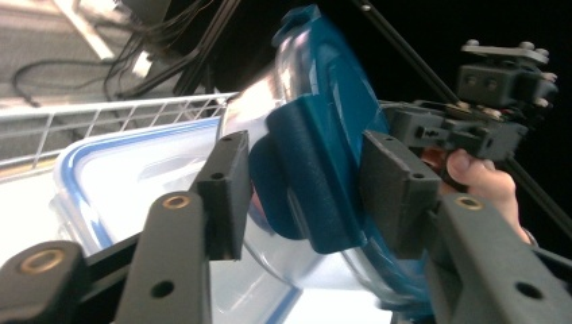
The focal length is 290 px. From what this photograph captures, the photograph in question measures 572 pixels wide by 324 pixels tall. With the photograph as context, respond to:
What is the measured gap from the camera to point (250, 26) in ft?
4.08

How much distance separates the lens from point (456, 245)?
62mm

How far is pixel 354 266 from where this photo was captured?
12.4 centimetres

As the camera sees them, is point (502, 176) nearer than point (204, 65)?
Yes

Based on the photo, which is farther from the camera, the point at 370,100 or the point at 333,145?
the point at 370,100

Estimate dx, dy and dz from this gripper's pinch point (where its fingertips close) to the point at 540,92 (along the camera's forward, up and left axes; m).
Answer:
(0.118, 0.057, -0.191)

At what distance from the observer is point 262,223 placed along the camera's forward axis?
15.3cm

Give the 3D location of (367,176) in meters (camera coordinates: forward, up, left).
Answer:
(0.103, -0.005, -0.029)

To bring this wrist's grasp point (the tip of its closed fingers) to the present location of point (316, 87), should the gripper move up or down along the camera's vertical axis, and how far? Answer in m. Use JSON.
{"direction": "up", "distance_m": 0.033}

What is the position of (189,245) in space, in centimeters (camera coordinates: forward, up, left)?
(6.0, -1.7, 2.0)

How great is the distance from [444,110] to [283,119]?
0.23 m

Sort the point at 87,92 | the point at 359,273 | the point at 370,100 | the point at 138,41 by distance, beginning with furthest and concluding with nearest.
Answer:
the point at 138,41 > the point at 87,92 > the point at 370,100 > the point at 359,273

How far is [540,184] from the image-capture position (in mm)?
1032

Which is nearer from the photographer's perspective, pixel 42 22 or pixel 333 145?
pixel 333 145

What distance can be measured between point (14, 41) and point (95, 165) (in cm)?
161.4

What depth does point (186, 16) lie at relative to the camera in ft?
4.68

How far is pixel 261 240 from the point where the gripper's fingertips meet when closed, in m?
0.06

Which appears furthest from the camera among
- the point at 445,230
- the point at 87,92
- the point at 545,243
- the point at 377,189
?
the point at 87,92

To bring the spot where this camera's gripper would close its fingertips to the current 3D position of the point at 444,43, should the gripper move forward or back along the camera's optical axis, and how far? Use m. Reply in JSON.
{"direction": "forward", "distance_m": 0.877}

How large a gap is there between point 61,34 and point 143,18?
0.40m

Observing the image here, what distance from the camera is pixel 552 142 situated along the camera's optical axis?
3.165 feet

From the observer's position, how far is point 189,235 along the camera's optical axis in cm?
6.3

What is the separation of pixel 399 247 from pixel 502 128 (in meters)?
0.19

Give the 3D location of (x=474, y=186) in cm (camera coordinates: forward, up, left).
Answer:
(24.6, -2.1, -15.9)

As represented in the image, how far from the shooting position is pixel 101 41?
155.0 centimetres

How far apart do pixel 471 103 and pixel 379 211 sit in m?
0.23

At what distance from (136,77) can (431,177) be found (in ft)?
5.80
